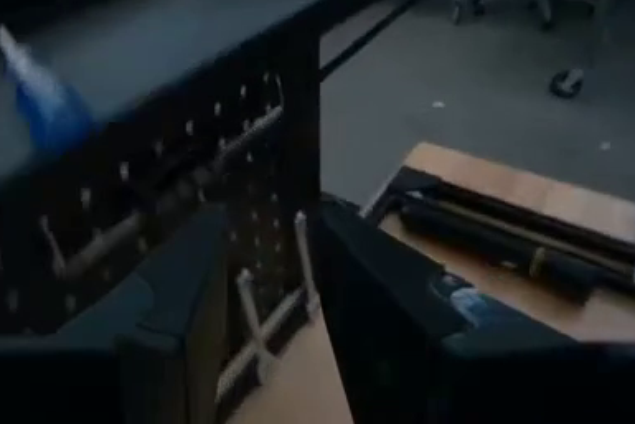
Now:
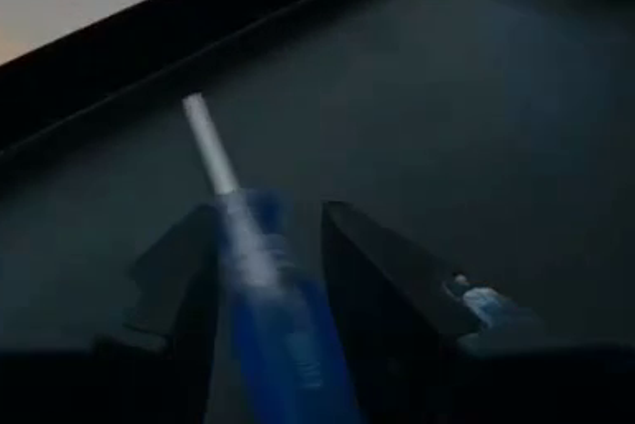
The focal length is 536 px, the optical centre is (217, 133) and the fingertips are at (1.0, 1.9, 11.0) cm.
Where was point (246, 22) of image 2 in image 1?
[52, 5]
